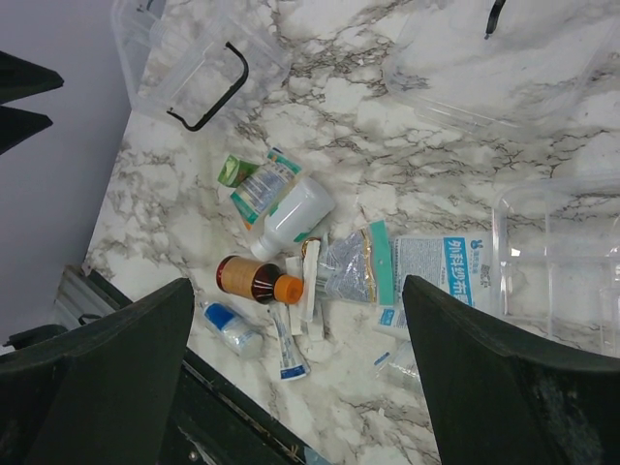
* **the brown bottle at (254, 279) depth from viewpoint (cm):** 39.9
* **the spot at pixel (482, 438) depth (from camera) (cm):** 8.0
* **closest between the spot at pixel (357, 192) and the spot at pixel (486, 154):** spot at pixel (486, 154)
* **sensor-to-spot at pixel (77, 204) distance (cm):** 72.1
* **the spot at pixel (40, 319) distance to camera (cm):** 72.9
* **camera proximity the spot at pixel (187, 442) vs the spot at pixel (48, 262):** spot at pixel (187, 442)
* **dist the brown bottle at (254, 279) to the spot at pixel (486, 154) (cm):** 25.2
